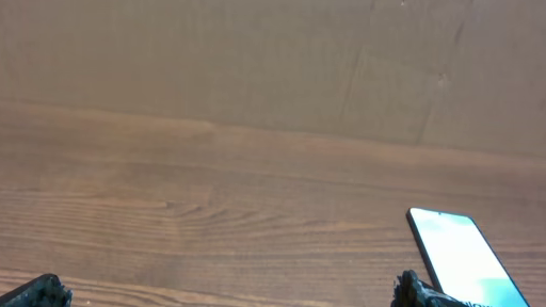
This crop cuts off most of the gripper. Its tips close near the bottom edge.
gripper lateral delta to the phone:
Right: 23 centimetres.
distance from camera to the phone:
34 centimetres.
